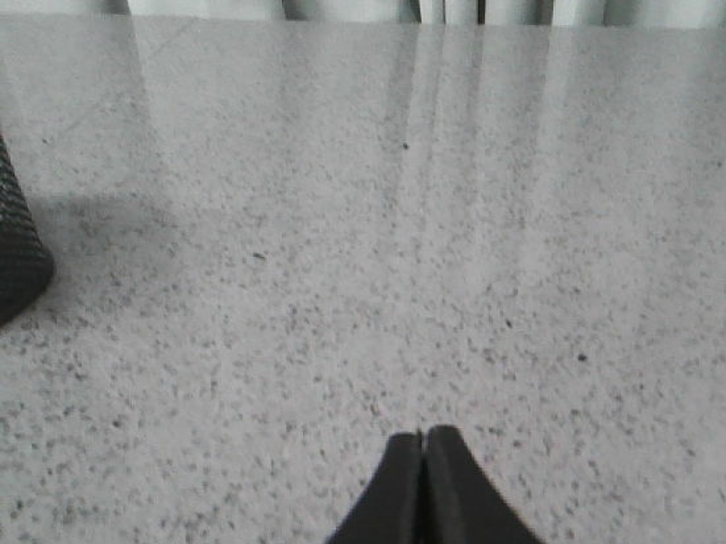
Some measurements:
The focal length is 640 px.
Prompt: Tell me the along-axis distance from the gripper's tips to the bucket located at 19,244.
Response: Along where the gripper points, the separation between its tips and the bucket located at 19,244 is 4.6 inches.

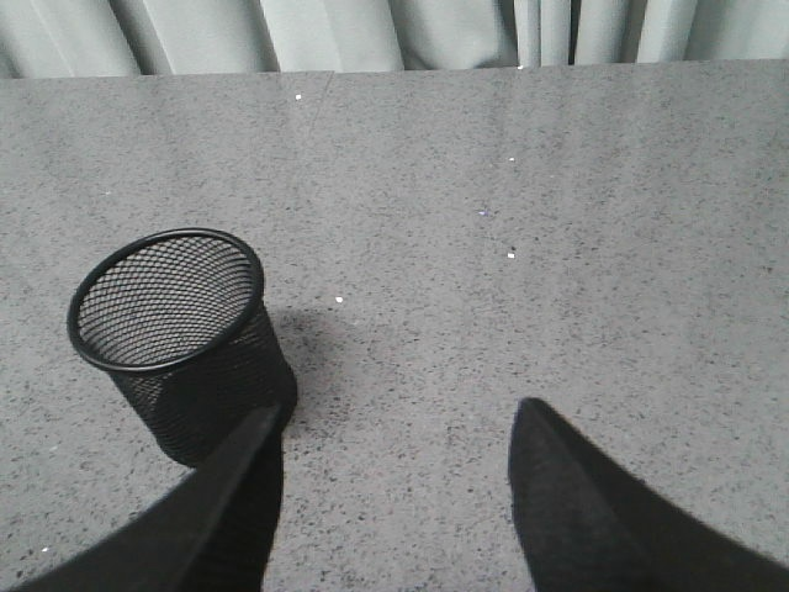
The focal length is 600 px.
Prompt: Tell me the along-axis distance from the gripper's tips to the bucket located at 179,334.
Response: Along where the gripper points, the separation between its tips and the bucket located at 179,334 is 8.6 inches.

